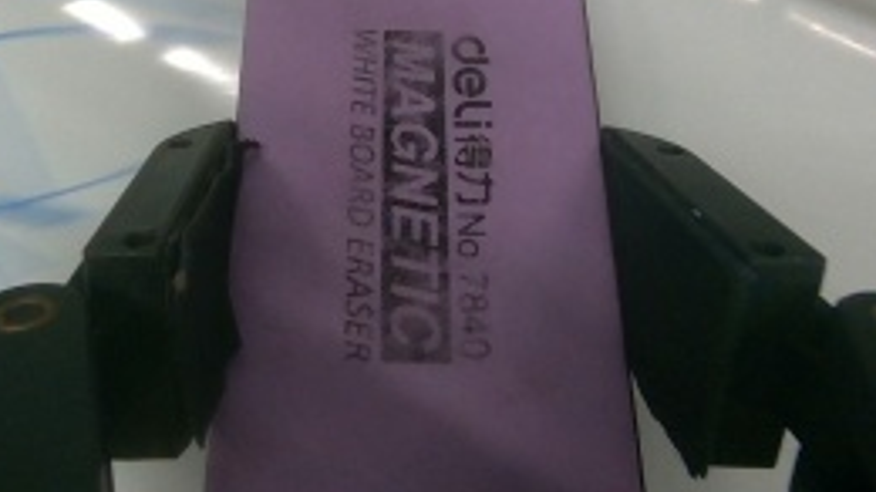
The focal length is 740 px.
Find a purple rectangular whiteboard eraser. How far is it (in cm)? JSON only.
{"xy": [426, 422], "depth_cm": 7.7}
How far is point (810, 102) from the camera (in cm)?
13.5
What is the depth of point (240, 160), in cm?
8.8
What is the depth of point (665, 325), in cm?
7.5
